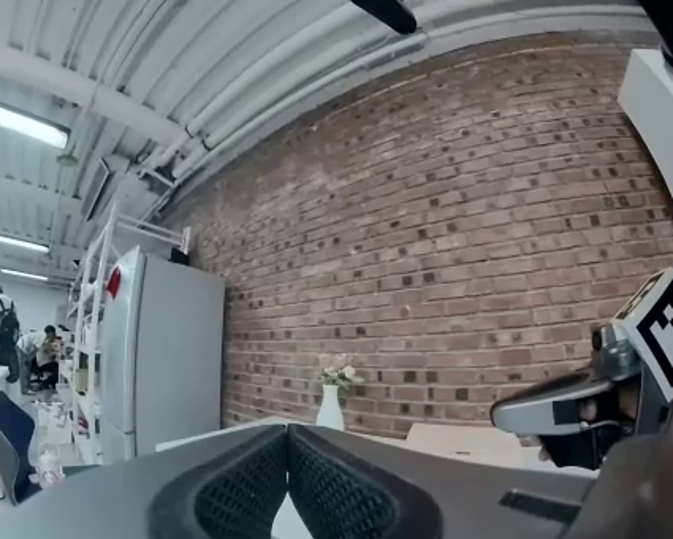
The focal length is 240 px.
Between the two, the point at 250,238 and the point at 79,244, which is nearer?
the point at 250,238

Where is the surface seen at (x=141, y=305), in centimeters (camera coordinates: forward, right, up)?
(83.7, -86.1, -13.5)

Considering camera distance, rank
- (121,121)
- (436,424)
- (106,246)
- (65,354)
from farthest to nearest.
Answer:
(65,354) > (121,121) > (106,246) > (436,424)

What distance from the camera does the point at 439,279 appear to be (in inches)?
35.55

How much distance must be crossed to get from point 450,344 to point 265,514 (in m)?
0.89

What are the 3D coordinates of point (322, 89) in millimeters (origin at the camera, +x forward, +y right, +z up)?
(1463, -46, 1207)

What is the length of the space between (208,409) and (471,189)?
1.64 meters

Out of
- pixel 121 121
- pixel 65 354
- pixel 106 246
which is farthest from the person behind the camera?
pixel 65 354

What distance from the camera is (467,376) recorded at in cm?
75.9

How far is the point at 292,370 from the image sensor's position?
3.471 feet

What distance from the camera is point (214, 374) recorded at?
1.13 metres

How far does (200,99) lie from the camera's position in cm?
158.2

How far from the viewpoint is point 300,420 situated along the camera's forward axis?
0.96 meters

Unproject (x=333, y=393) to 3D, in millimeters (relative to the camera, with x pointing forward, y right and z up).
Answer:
(812, 1, -455)

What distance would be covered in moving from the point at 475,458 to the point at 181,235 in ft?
7.09

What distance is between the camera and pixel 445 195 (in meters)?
0.98

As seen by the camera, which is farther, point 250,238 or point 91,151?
point 91,151

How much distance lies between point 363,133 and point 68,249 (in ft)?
14.44

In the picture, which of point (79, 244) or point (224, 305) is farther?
point (79, 244)

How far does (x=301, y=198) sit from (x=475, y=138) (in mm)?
899

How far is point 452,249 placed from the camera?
913 millimetres

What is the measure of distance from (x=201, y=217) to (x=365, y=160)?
1.41 meters

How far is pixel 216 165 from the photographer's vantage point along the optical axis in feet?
6.40
